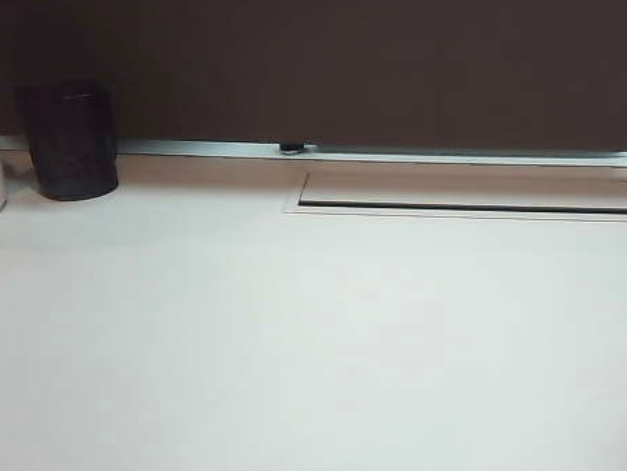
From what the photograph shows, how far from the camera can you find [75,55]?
2.215 ft

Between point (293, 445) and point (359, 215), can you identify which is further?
point (359, 215)

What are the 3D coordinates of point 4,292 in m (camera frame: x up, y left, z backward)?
(-0.041, 0.216, -0.457)

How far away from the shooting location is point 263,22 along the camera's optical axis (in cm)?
63.5

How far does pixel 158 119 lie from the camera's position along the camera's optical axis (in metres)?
0.702

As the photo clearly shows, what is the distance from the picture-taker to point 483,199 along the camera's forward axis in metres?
0.600

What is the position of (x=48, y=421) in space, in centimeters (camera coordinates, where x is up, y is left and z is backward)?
(-9.8, 13.9, -33.6)

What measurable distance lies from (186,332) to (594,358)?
0.259 metres

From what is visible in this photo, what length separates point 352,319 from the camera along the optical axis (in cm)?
41.5

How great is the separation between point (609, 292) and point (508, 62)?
0.287 metres

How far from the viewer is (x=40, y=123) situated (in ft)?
1.896

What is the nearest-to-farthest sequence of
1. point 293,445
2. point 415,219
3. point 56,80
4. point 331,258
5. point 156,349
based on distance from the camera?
point 293,445, point 156,349, point 331,258, point 415,219, point 56,80

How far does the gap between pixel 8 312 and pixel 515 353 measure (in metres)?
0.334

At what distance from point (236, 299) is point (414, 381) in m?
0.149

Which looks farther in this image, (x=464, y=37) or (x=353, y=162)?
(x=353, y=162)

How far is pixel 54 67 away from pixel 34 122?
130 millimetres

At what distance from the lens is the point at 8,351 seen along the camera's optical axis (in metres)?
0.393

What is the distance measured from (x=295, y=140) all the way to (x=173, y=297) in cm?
30.0

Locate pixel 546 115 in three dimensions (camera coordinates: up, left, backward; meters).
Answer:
(0.127, -0.247, -0.647)

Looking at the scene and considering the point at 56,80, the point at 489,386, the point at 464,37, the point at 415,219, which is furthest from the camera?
the point at 56,80

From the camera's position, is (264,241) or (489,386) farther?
(264,241)

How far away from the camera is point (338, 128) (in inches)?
26.82

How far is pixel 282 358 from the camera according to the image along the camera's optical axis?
0.380m
